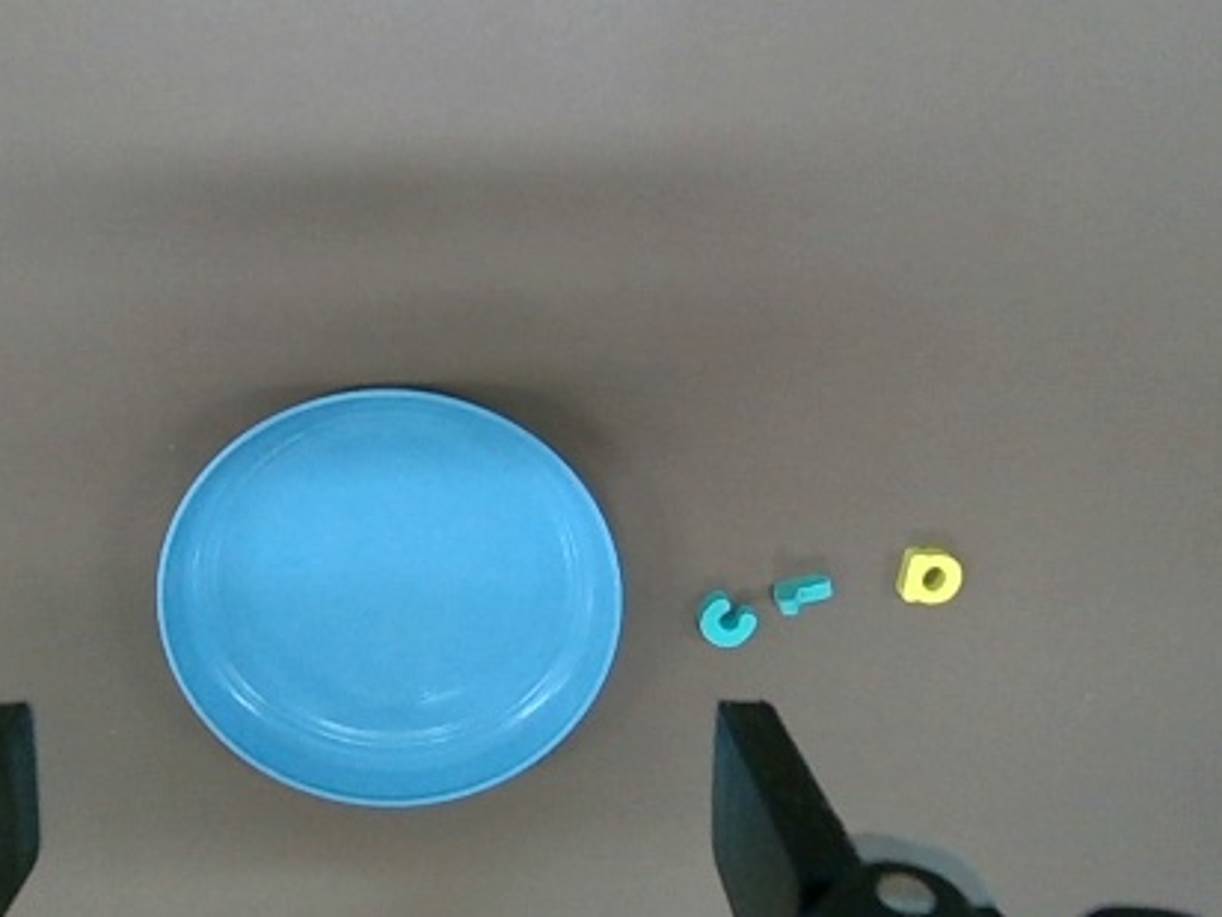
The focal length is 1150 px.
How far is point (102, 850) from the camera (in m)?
0.548
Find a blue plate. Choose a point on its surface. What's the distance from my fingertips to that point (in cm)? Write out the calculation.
Where the fingertips would meet: pixel (379, 726), depth ≈ 16.4 cm
Blue plate: pixel (387, 568), depth ≈ 50.7 cm
Forward = object depth − fingertip depth = 50.7 − 16.4 = 34.3 cm
Right of the fingertips ≈ -1.8 cm
Down from the fingertips ≈ 6.0 cm
Total distance = √(forward² + right² + down²) = √(34.3² + (-1.8)² + 6.0²) = 34.9 cm
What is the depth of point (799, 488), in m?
0.503
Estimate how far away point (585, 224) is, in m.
0.473
